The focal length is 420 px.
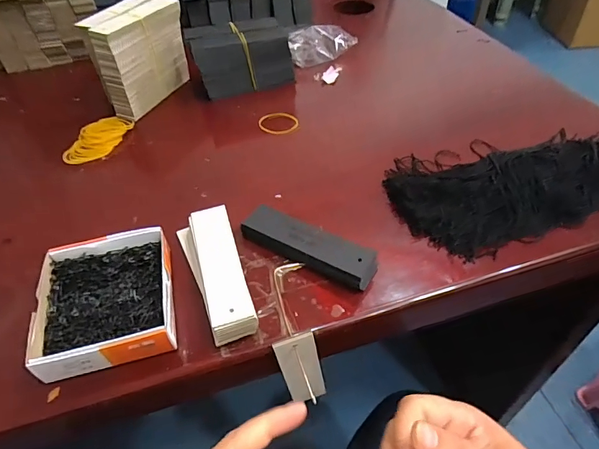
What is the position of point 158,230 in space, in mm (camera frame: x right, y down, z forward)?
(-126, 5, 375)

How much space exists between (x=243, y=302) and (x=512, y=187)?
0.277 metres

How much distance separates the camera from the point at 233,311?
31.8cm

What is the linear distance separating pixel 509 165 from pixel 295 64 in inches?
14.63

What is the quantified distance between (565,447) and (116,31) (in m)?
1.140

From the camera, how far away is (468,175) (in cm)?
42.1

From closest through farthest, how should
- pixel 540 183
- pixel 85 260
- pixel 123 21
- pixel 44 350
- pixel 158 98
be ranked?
pixel 44 350
pixel 85 260
pixel 540 183
pixel 123 21
pixel 158 98

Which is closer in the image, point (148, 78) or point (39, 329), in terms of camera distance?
point (39, 329)

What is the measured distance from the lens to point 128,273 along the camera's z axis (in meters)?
0.361

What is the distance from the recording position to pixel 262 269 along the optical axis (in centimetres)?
37.8

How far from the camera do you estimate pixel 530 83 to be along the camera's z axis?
56.2cm

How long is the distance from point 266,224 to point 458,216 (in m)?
0.180

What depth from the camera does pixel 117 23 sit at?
20.15 inches

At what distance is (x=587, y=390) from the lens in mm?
944

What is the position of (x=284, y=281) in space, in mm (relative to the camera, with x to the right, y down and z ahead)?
(-13, 50, 367)

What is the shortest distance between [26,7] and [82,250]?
0.471m

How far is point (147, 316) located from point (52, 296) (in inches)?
3.26

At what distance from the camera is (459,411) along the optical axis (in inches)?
10.34

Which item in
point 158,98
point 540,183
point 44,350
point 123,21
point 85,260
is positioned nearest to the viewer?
point 44,350

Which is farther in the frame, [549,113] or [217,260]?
[549,113]

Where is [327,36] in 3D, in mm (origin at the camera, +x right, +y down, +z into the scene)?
(44, -297, 663)

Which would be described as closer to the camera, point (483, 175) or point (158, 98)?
point (483, 175)

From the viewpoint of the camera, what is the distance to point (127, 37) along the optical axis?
20.19 inches
